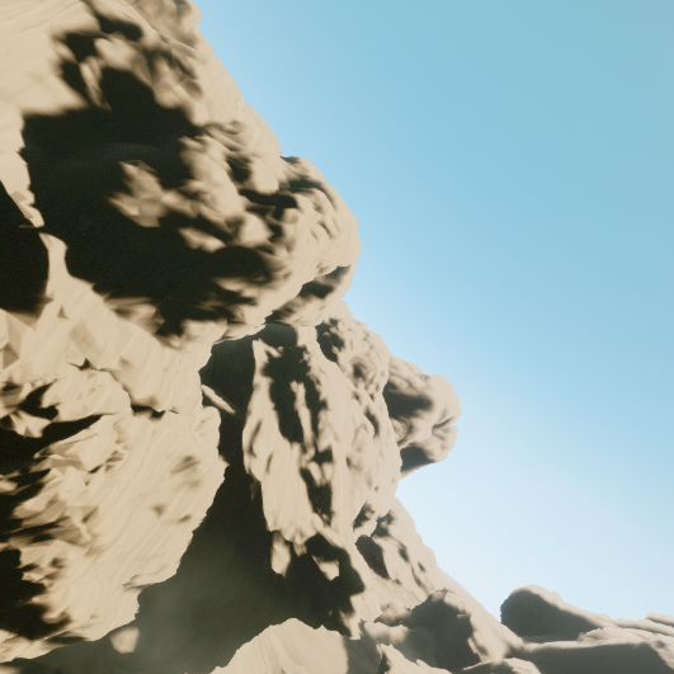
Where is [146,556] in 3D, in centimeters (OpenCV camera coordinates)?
(-1336, 1554, 2832)

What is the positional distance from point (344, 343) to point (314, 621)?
33.6 metres

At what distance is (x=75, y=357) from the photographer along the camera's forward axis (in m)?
20.9

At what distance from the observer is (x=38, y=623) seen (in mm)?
21893

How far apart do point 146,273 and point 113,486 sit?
38.9 ft

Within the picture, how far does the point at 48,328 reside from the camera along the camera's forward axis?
20.4m

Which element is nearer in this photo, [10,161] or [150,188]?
[10,161]

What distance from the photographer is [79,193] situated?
22110 mm

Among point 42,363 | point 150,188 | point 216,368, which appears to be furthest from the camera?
point 216,368

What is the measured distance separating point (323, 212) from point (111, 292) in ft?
49.3

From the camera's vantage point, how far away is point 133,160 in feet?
76.9

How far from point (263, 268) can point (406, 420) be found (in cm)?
4962

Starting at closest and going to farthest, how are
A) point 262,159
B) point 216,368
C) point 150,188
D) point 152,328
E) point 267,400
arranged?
point 150,188, point 152,328, point 262,159, point 267,400, point 216,368

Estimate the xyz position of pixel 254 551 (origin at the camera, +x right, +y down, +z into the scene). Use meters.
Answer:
(-7.66, 20.18, 37.21)

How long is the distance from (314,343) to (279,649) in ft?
145

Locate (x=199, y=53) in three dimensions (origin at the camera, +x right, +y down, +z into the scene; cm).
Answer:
(-946, -1961, 3020)

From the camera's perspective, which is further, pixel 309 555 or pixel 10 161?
pixel 309 555

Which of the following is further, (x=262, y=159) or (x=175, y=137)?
(x=262, y=159)

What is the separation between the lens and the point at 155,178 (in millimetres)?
23502

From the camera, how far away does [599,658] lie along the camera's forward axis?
58.4m

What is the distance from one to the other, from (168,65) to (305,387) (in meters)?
31.1

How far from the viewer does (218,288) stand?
2613 centimetres

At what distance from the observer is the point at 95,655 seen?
30.8m
